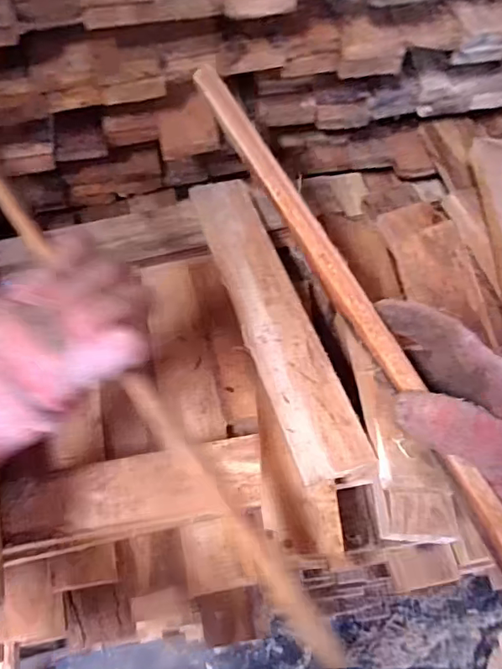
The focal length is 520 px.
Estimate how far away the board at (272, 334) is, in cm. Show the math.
Opposite edges: (216, 183), (346, 484)
Actual span ≈ 33.7 cm
Span in the image = √((346 − 216)² + (484 − 183)²) = 328 px
Distance from the camera = focal length × actual span / span in the image = 520 × 33.7 / 328 = 53.4 cm
